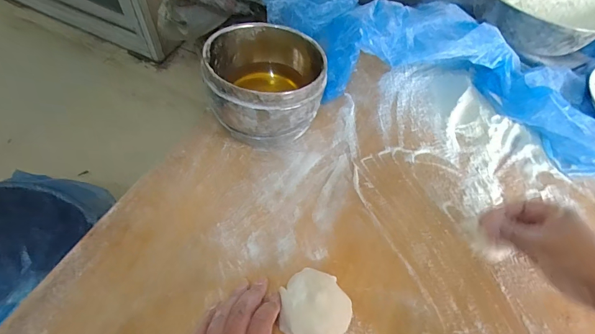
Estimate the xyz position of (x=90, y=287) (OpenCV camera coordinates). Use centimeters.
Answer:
(-22.9, 13.4, 40.7)

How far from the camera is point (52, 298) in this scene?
39.8cm

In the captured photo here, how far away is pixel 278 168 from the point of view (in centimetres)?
49.8

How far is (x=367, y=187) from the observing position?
486mm

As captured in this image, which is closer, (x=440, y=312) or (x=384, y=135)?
(x=440, y=312)

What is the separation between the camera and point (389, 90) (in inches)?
22.99

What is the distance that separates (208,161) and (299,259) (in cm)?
18.2

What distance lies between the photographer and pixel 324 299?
380 mm

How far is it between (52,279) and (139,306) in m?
0.103

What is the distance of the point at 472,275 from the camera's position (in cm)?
42.7

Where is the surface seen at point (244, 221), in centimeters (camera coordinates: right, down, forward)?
(-6.6, 6.8, 45.6)

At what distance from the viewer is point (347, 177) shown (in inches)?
19.39

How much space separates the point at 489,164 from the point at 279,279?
12.98 inches

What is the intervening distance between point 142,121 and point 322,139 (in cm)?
57.0

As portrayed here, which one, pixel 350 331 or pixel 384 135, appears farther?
pixel 384 135

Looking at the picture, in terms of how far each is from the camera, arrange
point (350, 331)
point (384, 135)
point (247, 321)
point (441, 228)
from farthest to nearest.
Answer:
1. point (384, 135)
2. point (441, 228)
3. point (350, 331)
4. point (247, 321)

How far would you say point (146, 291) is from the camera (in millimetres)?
410

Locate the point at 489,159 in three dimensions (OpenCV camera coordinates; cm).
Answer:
(27.1, -1.1, 51.9)

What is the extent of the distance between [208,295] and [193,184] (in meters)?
0.144

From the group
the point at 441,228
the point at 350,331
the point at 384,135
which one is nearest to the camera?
the point at 350,331

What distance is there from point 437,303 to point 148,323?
316 millimetres

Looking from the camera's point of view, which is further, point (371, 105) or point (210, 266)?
point (371, 105)

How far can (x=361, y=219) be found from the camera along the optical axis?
0.462 m
